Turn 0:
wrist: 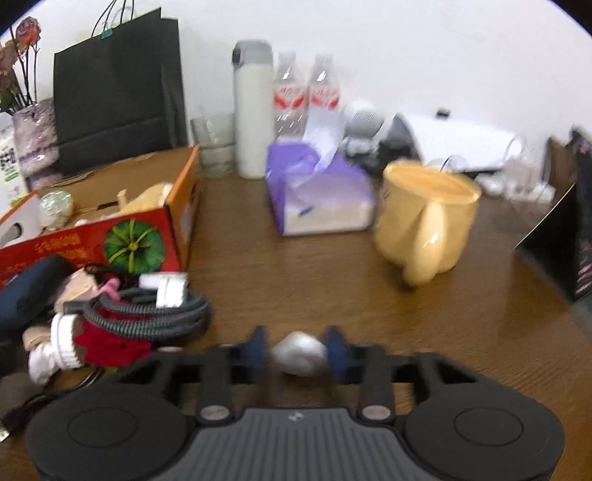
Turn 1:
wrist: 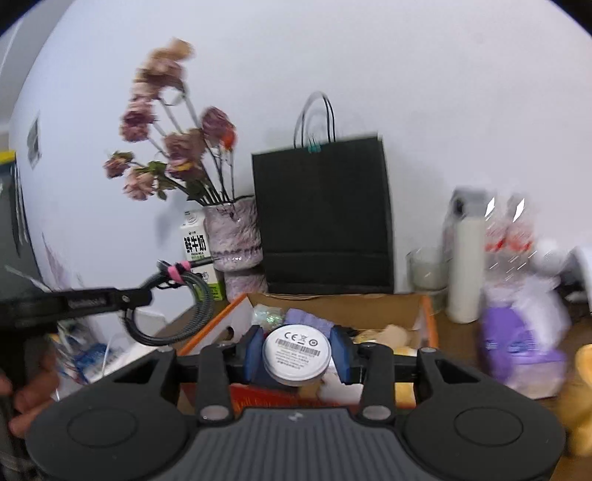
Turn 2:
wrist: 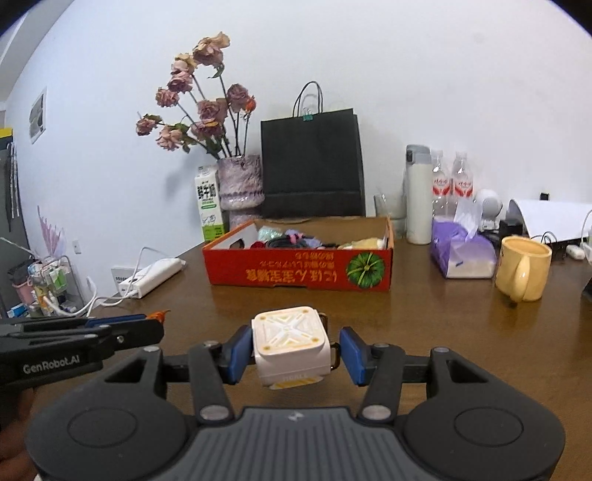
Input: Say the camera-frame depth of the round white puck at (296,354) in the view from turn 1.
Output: 0.126 m
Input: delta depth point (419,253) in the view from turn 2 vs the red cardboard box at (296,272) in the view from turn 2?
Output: 0.115 m
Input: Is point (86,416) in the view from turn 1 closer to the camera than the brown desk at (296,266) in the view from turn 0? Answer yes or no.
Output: yes
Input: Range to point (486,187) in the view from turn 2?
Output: 0.603 m
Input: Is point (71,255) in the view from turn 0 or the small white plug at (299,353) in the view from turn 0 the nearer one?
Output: the small white plug at (299,353) in the view from turn 0
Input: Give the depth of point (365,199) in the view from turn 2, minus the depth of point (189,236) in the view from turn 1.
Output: 0.102 m
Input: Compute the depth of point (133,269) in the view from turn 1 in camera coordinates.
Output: 0.947 m
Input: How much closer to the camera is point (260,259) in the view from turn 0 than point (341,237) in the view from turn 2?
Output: 0.370 m
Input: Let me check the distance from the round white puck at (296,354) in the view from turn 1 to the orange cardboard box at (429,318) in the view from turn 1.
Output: 0.284 m
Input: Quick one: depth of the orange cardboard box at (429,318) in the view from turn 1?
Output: 0.343 m
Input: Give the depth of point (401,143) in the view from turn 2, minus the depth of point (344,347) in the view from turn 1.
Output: 0.532 m
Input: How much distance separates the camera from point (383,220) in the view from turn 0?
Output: 0.241 m
